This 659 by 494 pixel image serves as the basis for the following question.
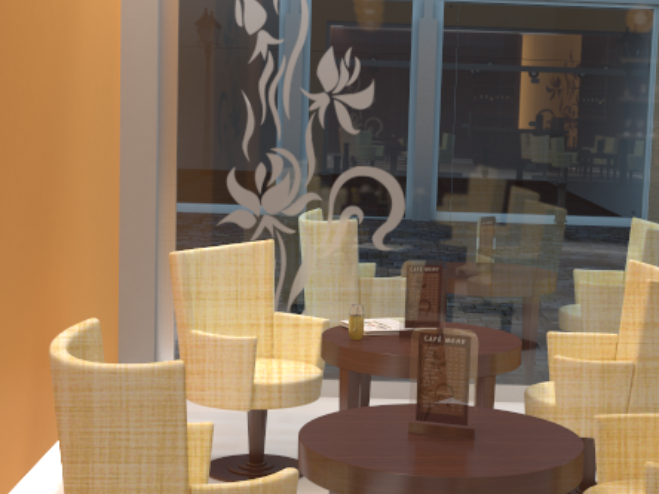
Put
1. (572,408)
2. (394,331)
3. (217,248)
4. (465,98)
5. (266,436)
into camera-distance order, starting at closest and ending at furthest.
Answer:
1. (572,408)
2. (394,331)
3. (217,248)
4. (266,436)
5. (465,98)

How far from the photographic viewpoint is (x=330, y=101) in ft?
24.1

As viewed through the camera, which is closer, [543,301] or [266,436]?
[266,436]

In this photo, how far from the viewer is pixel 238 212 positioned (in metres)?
7.45

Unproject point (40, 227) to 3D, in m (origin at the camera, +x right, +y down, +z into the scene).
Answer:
(-1.22, -0.08, 5.66)

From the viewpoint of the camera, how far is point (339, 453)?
379cm

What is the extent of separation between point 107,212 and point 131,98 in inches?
27.0

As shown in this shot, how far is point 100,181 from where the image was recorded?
6.85m

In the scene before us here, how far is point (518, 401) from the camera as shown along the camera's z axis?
24.6ft

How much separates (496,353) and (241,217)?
2459 mm

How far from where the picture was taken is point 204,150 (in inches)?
292

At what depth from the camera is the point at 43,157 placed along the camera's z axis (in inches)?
224

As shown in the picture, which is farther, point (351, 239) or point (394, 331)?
point (351, 239)

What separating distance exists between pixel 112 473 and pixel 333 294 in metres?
4.06

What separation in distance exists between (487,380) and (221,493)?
2.12m

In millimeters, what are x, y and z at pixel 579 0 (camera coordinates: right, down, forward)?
(1387, -1366, 7247)

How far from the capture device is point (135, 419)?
3.40 meters

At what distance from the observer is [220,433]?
6662 millimetres

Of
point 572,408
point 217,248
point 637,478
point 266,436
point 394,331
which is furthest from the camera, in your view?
point 266,436

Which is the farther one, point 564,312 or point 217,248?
point 564,312

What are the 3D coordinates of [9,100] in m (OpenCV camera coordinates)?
(-1.22, -0.56, 5.14)

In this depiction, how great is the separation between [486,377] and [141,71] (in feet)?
9.69

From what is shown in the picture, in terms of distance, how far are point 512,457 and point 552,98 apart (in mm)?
3888
